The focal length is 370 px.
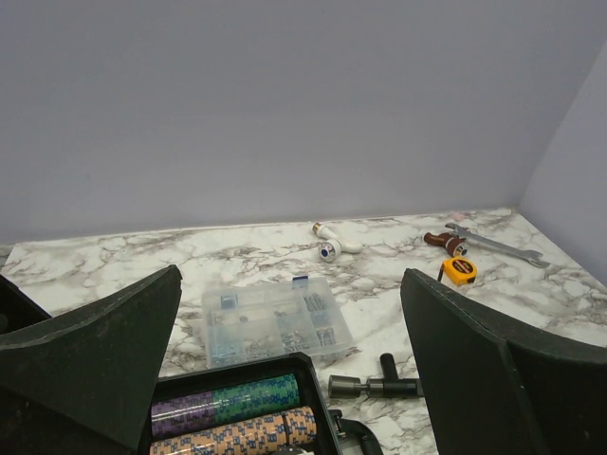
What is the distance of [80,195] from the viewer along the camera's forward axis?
653mm

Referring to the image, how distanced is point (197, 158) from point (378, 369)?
0.464 m

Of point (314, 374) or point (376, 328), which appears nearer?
point (314, 374)

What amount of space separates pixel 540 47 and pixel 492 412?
83.0 cm

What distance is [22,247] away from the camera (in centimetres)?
65.9

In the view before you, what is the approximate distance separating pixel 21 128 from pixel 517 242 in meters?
0.969

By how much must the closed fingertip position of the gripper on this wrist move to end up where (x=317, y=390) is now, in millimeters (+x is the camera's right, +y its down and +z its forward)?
(20, 173, 300)

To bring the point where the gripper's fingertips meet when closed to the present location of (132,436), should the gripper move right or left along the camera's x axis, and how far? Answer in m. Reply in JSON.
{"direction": "left", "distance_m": 0.046}

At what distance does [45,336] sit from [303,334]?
470mm

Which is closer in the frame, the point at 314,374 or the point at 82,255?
the point at 314,374

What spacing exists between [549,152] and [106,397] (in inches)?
39.70

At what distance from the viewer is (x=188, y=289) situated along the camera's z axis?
24.42 inches

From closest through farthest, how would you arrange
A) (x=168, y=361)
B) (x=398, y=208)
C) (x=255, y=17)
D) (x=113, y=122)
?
1. (x=168, y=361)
2. (x=255, y=17)
3. (x=113, y=122)
4. (x=398, y=208)

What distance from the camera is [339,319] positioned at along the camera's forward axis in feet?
1.780

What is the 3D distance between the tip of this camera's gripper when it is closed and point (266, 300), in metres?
0.439

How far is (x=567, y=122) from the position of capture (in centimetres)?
80.9

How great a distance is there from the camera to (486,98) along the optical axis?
2.400ft

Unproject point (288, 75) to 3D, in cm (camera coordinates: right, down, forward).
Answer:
(-2.9, -26.0, 61.3)

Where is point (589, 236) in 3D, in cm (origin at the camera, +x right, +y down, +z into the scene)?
(60.8, 0.9, 78.8)

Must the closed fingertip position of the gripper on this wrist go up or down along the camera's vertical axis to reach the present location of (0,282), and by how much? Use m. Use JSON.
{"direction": "down", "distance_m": 0.021}

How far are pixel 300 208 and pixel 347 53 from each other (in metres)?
0.312

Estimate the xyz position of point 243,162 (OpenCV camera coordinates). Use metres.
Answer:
(-0.117, -0.129, 0.691)

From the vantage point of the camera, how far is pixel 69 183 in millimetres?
635

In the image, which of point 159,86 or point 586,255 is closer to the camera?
point 159,86

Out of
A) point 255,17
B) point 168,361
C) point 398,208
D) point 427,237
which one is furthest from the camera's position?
point 398,208

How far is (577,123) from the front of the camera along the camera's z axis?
0.789m

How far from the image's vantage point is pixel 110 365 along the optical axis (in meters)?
0.098
